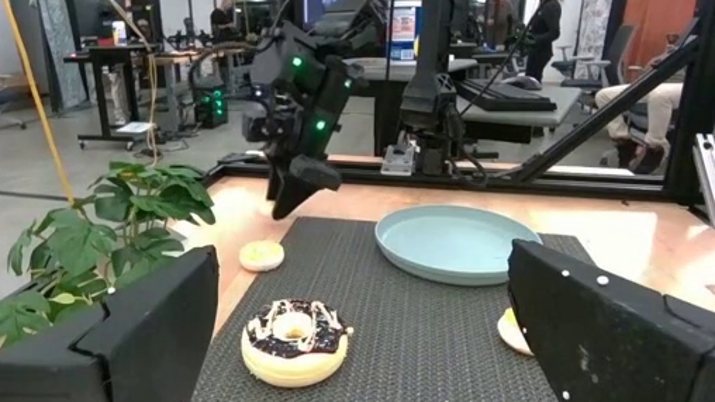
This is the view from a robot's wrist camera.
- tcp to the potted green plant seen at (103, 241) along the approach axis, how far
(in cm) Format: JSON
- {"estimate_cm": 22.5}
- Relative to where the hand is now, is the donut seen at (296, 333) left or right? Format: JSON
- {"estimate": "left"}
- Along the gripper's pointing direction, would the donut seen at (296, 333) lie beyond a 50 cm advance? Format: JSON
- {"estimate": false}
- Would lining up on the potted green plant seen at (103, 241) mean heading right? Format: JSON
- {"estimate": false}
